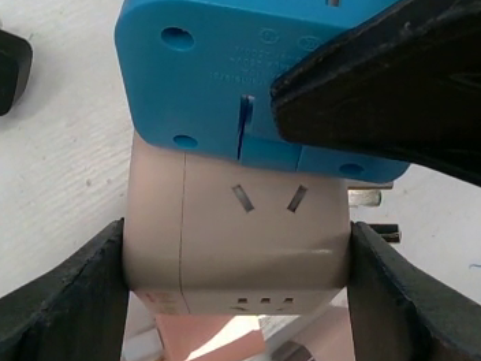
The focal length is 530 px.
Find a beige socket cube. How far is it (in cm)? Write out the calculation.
Location: (239, 227)
Edge pixels: (125, 221), (348, 246)
Size in the image = √((348 − 125)² + (246 − 221)²) = 224 px
Actual size ≈ 5.5 cm
Depth = focal length × actual size / size in the image = 530 × 5.5 / 224 = 13.0 cm
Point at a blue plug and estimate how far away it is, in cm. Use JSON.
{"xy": [226, 30], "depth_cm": 9.3}
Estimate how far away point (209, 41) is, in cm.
9.6
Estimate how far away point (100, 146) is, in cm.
25.8
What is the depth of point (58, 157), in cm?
25.1
